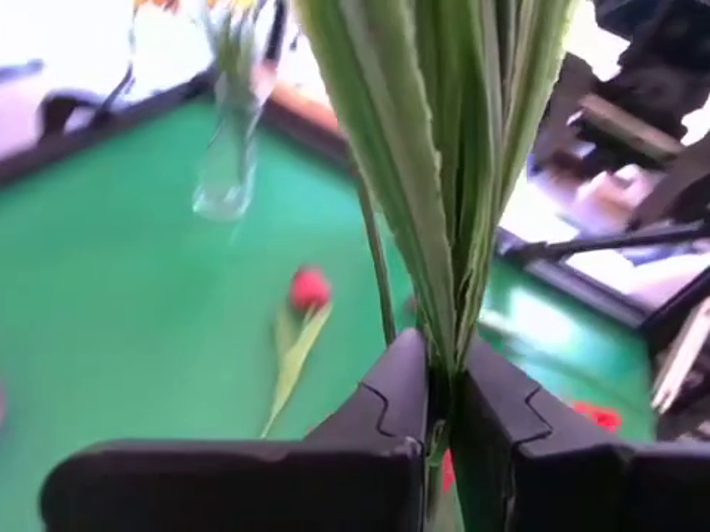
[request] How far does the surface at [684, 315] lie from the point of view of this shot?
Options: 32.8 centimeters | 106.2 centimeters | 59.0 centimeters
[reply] 59.0 centimeters
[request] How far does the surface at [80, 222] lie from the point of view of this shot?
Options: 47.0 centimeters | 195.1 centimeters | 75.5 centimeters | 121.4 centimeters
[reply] 47.0 centimeters
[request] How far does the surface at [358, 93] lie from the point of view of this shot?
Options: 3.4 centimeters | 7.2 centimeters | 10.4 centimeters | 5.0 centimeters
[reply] 7.2 centimeters
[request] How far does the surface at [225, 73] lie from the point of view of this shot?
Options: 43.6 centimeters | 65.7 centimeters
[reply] 43.6 centimeters
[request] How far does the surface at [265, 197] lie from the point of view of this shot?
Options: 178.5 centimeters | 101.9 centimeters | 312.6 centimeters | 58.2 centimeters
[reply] 58.2 centimeters
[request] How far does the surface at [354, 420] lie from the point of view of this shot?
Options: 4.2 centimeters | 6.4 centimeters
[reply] 6.4 centimeters
